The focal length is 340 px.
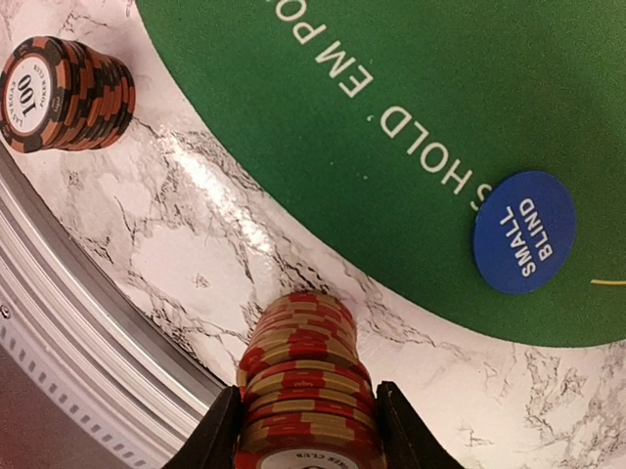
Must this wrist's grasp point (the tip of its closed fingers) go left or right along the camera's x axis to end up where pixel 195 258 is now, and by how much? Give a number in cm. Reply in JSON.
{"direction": "left", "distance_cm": 4.5}

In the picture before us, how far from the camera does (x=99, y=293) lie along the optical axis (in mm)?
142

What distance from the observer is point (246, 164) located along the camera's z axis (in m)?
0.115

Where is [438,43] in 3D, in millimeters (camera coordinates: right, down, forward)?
(45, -64, 96)

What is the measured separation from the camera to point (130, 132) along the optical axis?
117mm

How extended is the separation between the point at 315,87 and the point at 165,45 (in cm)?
5.8

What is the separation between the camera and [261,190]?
11.9cm

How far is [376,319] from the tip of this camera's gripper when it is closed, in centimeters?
4.9

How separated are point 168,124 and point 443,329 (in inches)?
5.38

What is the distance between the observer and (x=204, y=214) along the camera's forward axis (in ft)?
0.406

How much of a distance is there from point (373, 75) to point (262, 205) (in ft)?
0.195

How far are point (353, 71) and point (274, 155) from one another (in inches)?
1.54

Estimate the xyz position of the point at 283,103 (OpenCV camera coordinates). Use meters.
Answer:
(-0.007, -0.043, 0.107)

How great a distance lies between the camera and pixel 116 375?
0.160 meters

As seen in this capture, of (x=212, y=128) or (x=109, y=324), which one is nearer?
(x=212, y=128)

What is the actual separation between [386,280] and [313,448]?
0.071 m

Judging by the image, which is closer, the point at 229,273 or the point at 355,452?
the point at 355,452

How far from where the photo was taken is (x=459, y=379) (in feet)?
0.450

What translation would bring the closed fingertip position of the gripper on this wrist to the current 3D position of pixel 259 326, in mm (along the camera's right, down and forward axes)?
(-17, -19, 19)

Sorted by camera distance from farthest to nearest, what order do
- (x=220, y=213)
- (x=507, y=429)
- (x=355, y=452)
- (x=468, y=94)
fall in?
(x=507, y=429)
(x=220, y=213)
(x=468, y=94)
(x=355, y=452)

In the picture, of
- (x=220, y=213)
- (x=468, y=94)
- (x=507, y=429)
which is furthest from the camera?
(x=507, y=429)

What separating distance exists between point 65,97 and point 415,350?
0.160m

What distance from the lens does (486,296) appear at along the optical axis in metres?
0.121

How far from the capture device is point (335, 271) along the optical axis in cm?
12.6

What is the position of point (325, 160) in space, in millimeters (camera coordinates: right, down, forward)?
(7, -24, 111)

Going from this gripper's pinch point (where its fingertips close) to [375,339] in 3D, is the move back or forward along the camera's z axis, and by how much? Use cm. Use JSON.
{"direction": "forward", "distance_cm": 4.0}

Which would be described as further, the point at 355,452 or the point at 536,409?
the point at 536,409
